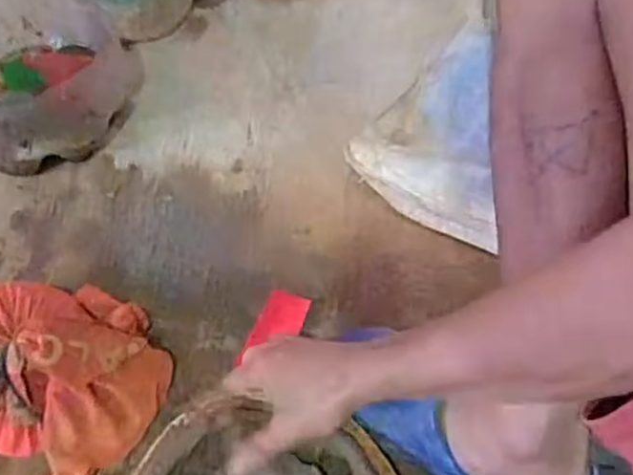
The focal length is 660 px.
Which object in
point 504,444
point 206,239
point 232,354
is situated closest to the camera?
point 504,444

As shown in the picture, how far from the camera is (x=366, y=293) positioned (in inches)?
28.53

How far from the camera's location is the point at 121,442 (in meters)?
0.577

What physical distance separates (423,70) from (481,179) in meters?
0.200

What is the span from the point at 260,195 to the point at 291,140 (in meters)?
0.098

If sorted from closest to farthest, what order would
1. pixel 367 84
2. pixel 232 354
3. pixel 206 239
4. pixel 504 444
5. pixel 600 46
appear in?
1. pixel 600 46
2. pixel 504 444
3. pixel 232 354
4. pixel 206 239
5. pixel 367 84

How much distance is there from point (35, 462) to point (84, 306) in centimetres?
16.2

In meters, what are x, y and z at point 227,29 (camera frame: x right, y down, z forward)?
(-0.131, -0.305, 0.947)

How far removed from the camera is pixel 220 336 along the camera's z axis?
2.222ft

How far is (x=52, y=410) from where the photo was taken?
551mm

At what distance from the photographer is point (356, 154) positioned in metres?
0.797

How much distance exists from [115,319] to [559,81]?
0.449 m

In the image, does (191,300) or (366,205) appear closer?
(191,300)

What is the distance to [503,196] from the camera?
0.470 metres

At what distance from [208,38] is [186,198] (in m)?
0.298

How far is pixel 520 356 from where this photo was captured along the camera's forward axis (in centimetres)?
42.2

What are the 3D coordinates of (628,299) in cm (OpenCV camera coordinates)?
(16.9, 3.3, 37.8)

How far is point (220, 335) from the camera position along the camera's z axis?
678 millimetres

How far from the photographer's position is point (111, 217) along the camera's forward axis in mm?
760

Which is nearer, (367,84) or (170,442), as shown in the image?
(170,442)

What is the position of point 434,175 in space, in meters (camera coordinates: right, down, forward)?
(0.135, -0.073, 0.778)

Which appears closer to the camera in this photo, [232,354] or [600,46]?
[600,46]

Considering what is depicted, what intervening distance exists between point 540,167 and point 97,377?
0.393 meters
